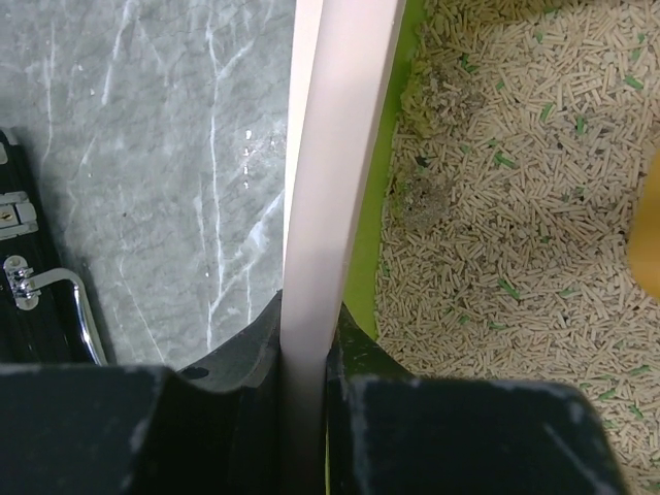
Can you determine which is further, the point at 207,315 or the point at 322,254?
the point at 207,315

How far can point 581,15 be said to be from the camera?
167mm

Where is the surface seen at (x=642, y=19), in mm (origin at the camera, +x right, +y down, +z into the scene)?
(126, -93, 161)

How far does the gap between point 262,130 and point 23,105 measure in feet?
0.582

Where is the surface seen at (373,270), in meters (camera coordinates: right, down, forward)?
(0.024, 0.011, 0.215)

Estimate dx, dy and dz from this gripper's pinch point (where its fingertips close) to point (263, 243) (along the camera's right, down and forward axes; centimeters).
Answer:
(-3.4, -2.2, 9.9)

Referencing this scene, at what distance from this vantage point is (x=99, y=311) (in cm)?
30.0

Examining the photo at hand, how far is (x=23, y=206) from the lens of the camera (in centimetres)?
26.1

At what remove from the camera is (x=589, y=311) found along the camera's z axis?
0.190 m

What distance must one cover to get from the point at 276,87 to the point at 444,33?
0.300 feet

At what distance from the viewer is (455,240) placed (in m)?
0.197

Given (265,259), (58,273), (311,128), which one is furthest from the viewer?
(58,273)

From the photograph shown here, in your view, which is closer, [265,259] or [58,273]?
[265,259]

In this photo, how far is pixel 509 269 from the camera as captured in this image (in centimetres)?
19.2

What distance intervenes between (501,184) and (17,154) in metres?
0.305

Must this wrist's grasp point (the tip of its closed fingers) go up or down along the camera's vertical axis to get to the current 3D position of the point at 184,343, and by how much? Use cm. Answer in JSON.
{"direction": "down", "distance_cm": 4.9}

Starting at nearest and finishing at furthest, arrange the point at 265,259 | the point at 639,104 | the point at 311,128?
the point at 311,128
the point at 639,104
the point at 265,259

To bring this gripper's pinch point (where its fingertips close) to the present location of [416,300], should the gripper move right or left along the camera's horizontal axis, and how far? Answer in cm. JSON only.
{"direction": "right", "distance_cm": 5.2}

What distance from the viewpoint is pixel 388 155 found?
0.653 ft

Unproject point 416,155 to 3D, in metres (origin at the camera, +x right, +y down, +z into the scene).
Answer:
(0.042, -0.046, 0.195)

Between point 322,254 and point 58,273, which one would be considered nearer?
point 322,254

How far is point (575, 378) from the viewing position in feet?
0.663

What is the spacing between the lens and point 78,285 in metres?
0.285

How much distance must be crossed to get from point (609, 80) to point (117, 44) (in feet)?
0.862

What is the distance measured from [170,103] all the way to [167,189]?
0.171ft

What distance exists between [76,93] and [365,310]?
230mm

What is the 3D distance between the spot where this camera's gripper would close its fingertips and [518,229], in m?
0.105
